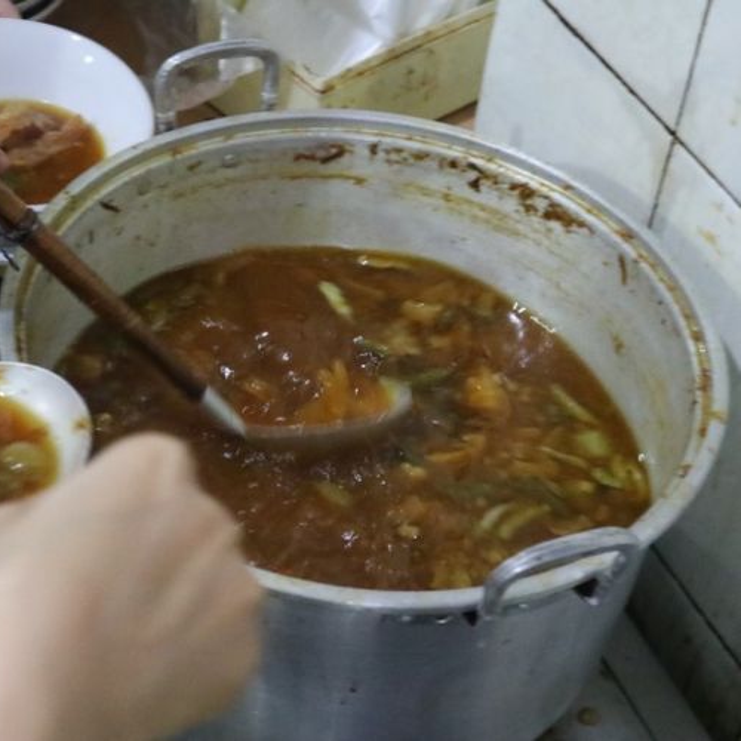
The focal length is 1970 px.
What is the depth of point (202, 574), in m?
0.769
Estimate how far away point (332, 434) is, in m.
1.131
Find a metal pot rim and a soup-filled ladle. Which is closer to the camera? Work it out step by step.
Metal pot rim: pixel (507, 163), depth ≈ 119.1 cm
Soup-filled ladle: pixel (113, 306), depth ≈ 106.0 cm
Compare the depths: 106.0 < 119.1
Closer to the camera: soup-filled ladle
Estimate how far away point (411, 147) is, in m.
1.210
